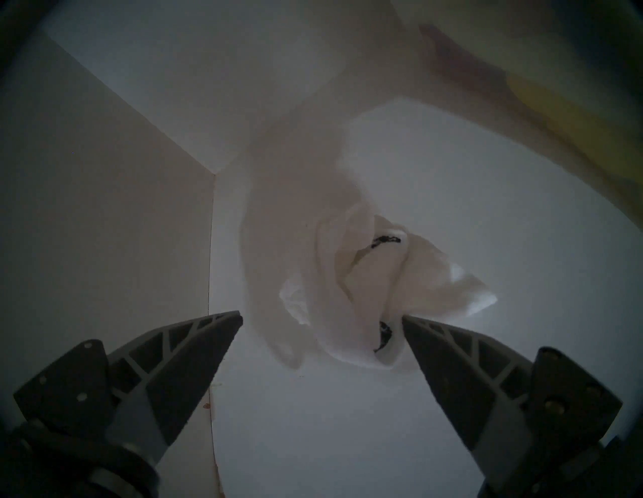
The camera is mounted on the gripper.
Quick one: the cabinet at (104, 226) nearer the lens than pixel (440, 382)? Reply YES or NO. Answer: NO
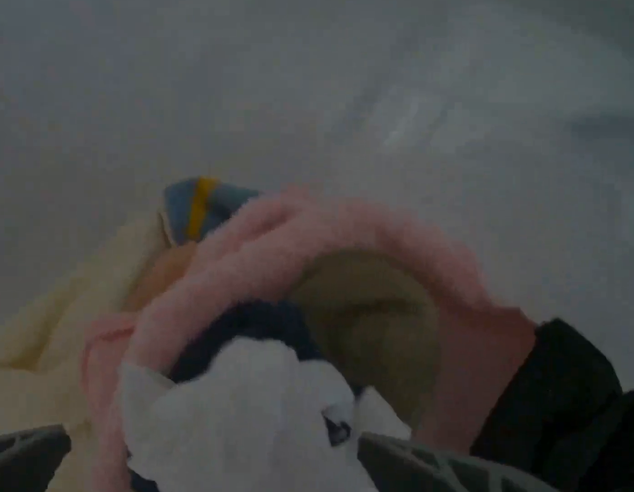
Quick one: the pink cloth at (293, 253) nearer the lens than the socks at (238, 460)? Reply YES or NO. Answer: NO
